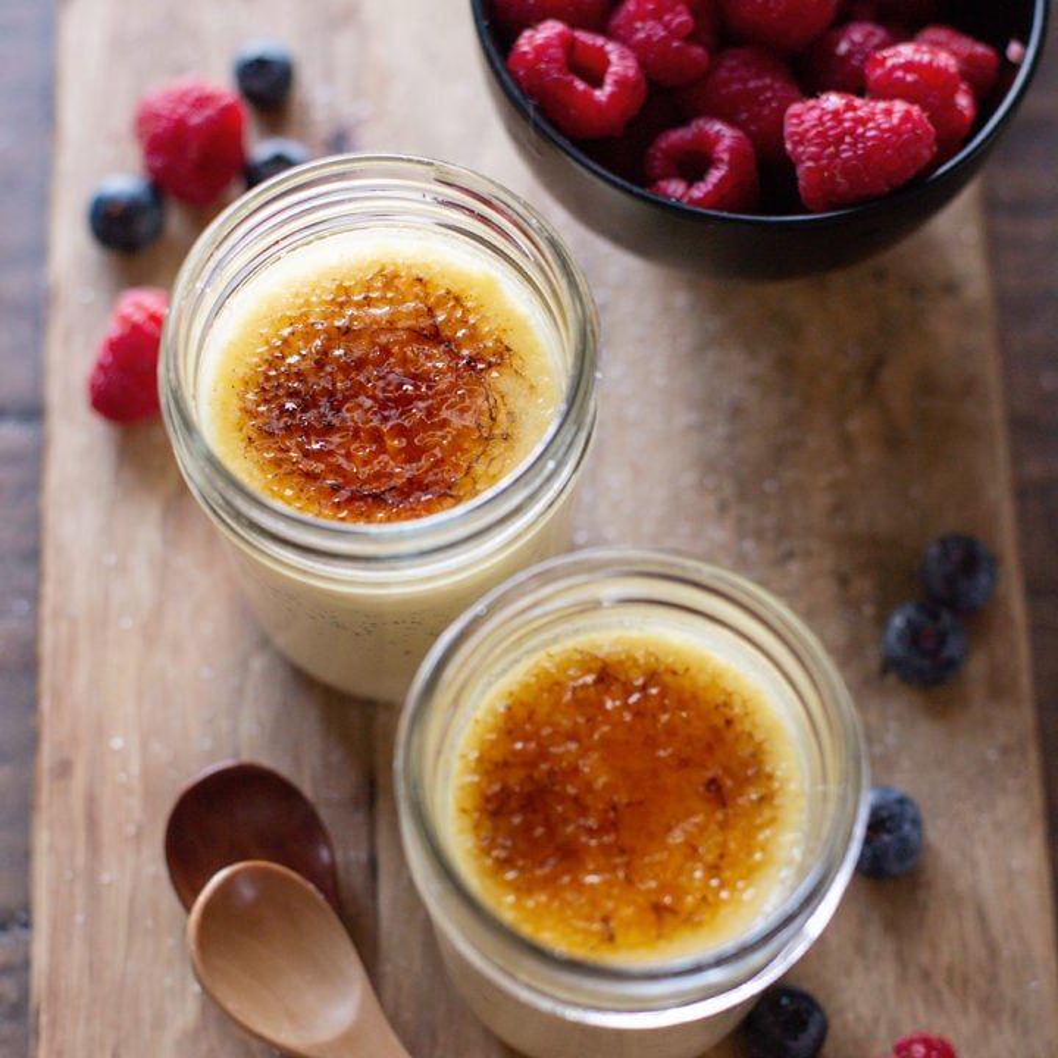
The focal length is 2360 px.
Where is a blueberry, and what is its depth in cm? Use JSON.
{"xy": [891, 835], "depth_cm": 44.4}
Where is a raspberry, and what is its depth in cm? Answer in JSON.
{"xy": [855, 147], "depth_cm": 42.5}
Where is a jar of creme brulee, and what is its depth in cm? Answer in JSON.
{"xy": [379, 403], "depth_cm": 41.7}
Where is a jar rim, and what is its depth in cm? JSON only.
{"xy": [813, 877], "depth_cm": 37.3}
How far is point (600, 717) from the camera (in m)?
0.405
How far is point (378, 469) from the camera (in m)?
0.414
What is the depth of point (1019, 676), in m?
0.466
